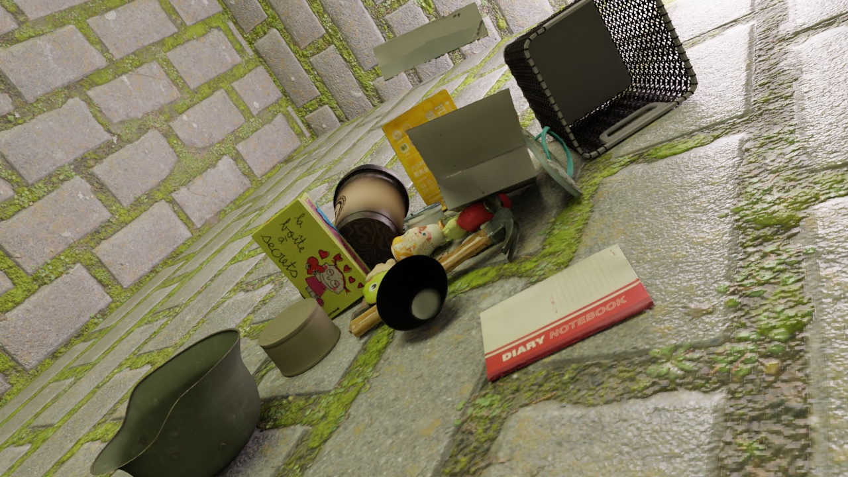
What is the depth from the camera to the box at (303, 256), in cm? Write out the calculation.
Edge pixels: (277, 213), (354, 303)
Physical size across the view ≈ 22.5 cm
Apparent size = √((354 − 277)² + (303 − 213)²) = 118 px
Focal length ≈ 610 px
Depth = focal length × physical size ÷ apparent size = 610 × 22.5 ÷ 118 = 116.3 cm
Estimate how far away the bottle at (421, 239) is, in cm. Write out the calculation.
Edge pixels: (391, 248), (445, 237)
Physical size across the view ≈ 10.4 cm
Apparent size = √((445 − 391)² + (248 − 237)²) = 55 px
Depth = focal length × physical size ÷ apparent size = 610 × 10.4 ÷ 55 = 115.3 cm
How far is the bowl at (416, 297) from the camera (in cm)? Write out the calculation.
Edge pixels: (411, 256), (411, 330)
Physical size across the view ≈ 11.5 cm
Apparent size = 330 − 256 = 74 px
Depth = focal length × physical size ÷ apparent size = 610 × 11.5 ÷ 74 = 94.8 cm
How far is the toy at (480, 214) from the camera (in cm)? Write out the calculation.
Edge pixels: (444, 236), (506, 195)
Physical size across the view ≈ 13.4 cm
Apparent size = √((506 − 444)² + (236 − 195)²) = 74 px
Depth = focal length × physical size ÷ apparent size = 610 × 13.4 ÷ 74 = 110.5 cm
